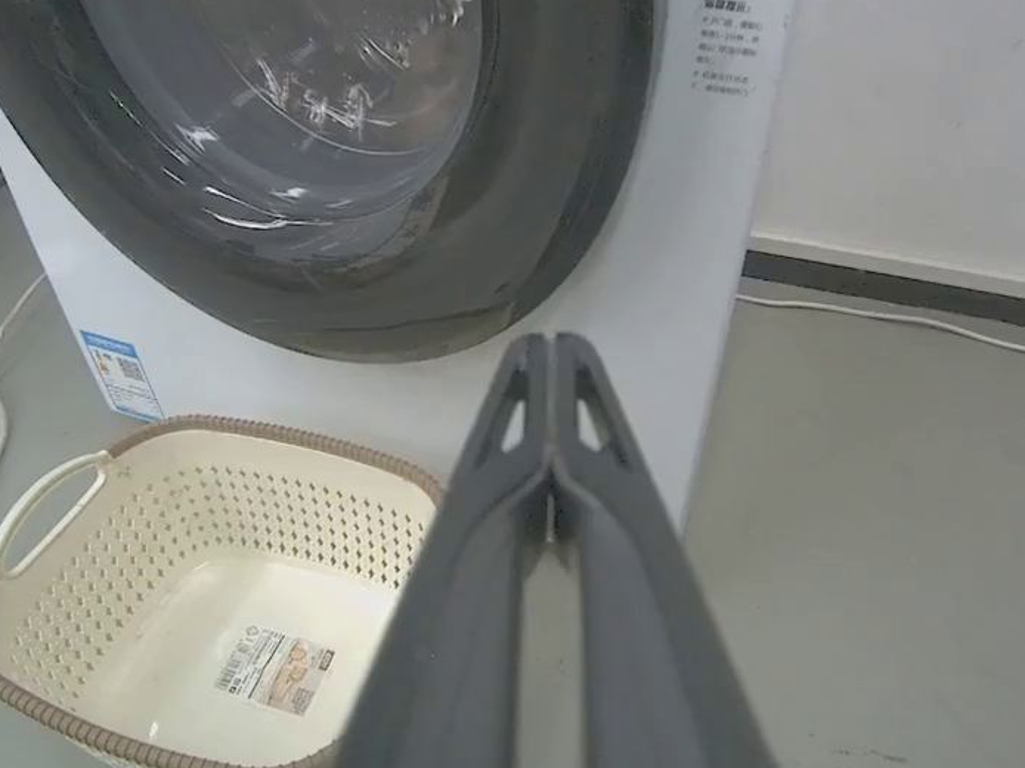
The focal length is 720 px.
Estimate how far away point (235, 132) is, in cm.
53.1
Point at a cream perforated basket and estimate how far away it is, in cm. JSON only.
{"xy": [177, 628], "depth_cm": 60.2}
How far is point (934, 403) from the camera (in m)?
0.83
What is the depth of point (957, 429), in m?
0.80
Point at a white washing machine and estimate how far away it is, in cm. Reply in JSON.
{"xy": [368, 22], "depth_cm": 45.2}
